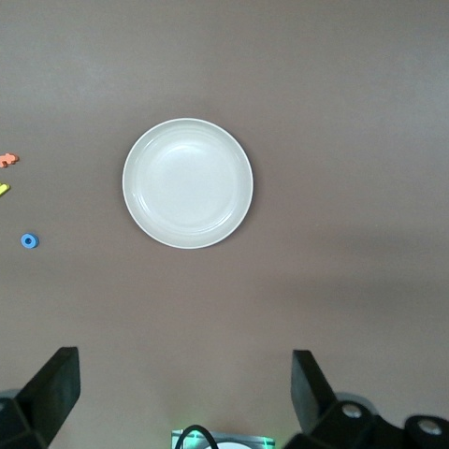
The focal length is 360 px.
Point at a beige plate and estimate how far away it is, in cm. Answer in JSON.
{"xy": [188, 182], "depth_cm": 56.9}
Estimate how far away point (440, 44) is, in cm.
50.9
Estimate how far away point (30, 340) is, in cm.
65.8
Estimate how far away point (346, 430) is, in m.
0.096
